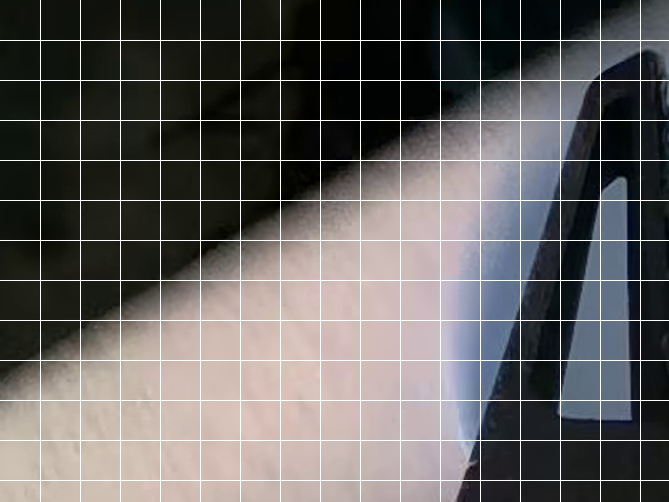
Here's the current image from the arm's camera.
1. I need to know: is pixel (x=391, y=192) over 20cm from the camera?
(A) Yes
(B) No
(A) Yes
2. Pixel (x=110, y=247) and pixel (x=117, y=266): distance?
0.6cm
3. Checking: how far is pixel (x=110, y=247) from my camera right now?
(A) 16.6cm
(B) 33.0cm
(B) 33.0cm
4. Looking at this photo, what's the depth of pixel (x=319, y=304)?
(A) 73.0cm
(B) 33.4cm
(B) 33.4cm
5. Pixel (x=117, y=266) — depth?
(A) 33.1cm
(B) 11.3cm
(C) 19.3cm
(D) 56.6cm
(A) 33.1cm
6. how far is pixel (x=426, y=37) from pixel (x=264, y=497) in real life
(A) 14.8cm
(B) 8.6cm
(A) 14.8cm
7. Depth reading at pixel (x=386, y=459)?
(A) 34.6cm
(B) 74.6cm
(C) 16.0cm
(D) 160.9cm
(A) 34.6cm
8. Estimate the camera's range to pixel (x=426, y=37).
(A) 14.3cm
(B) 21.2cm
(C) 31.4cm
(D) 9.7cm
(C) 31.4cm
